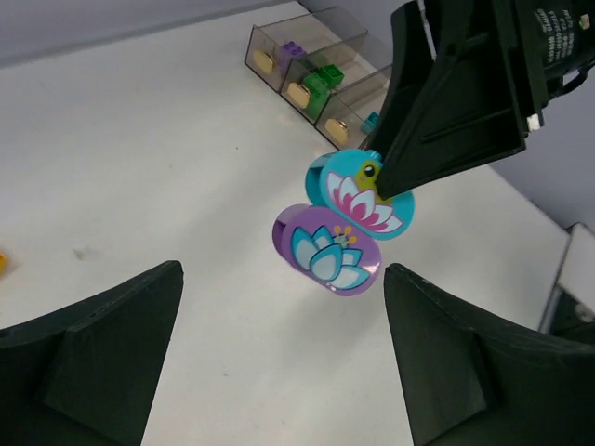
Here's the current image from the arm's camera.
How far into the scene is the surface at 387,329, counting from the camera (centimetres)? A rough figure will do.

42 centimetres.

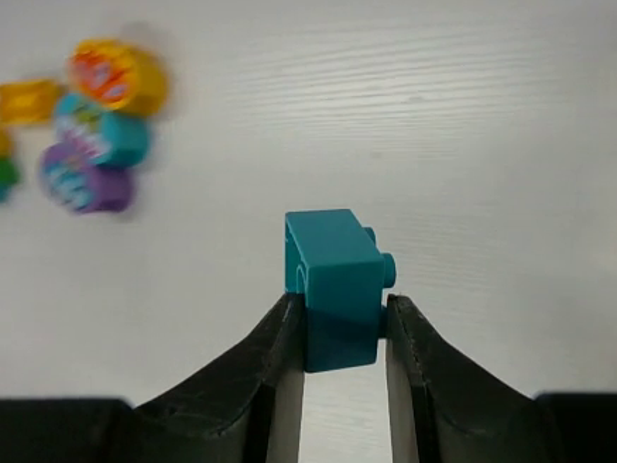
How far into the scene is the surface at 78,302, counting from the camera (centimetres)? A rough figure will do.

45 centimetres.

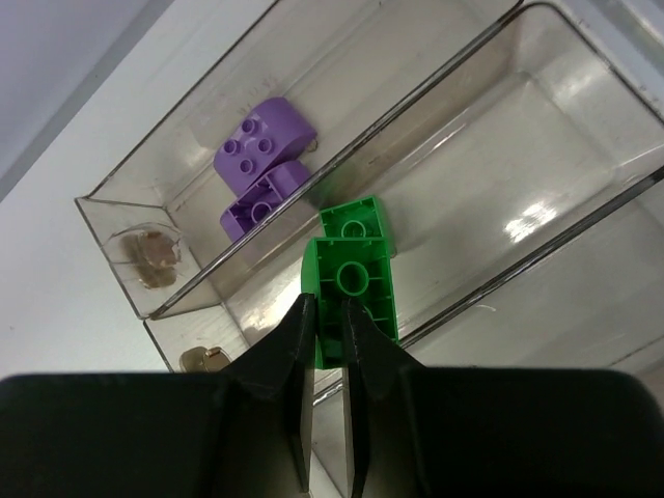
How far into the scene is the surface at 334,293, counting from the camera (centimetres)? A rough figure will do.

14 centimetres.

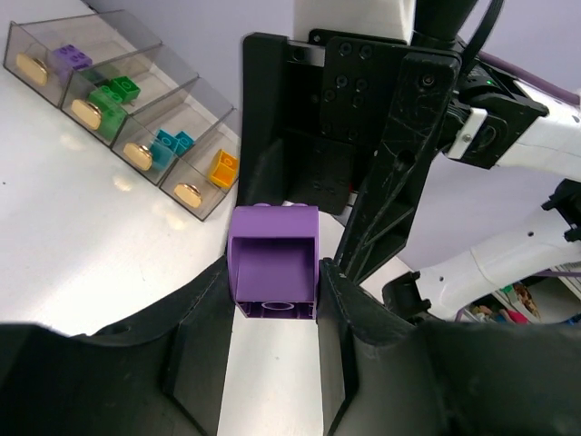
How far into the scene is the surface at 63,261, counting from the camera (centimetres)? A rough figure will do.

35 centimetres.

